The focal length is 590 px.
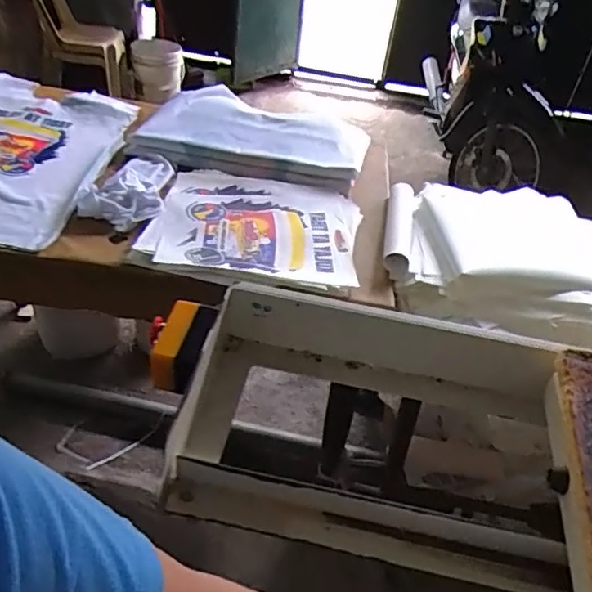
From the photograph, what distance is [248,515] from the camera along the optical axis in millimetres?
697

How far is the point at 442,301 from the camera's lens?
42.21 inches

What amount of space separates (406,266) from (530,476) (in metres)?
0.75

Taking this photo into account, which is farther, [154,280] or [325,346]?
[154,280]

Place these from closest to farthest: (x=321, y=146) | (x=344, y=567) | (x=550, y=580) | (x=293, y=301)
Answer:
(x=550, y=580), (x=293, y=301), (x=344, y=567), (x=321, y=146)

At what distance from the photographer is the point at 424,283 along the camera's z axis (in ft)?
3.65

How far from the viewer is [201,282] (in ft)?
3.58

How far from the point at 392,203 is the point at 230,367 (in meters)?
0.64

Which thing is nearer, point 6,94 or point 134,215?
point 134,215

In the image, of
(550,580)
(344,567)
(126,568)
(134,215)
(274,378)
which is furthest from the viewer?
(274,378)

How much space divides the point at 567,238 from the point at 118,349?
142.0 cm

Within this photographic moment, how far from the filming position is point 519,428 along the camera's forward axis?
1556 millimetres

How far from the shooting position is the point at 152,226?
1.21 m

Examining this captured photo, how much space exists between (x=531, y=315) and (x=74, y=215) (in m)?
0.93

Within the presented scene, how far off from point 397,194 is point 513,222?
30.4cm

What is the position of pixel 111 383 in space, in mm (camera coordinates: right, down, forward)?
(-593, 283, 1895)

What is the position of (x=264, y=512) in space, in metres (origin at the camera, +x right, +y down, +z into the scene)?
(-0.037, 0.256, 0.698)

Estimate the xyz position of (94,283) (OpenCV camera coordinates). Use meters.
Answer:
(-0.385, -0.024, 1.126)

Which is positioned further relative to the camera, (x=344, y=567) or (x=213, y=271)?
(x=344, y=567)

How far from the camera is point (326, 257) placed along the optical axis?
1156 mm

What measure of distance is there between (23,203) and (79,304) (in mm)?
253

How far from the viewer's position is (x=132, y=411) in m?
1.77

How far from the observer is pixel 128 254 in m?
1.12
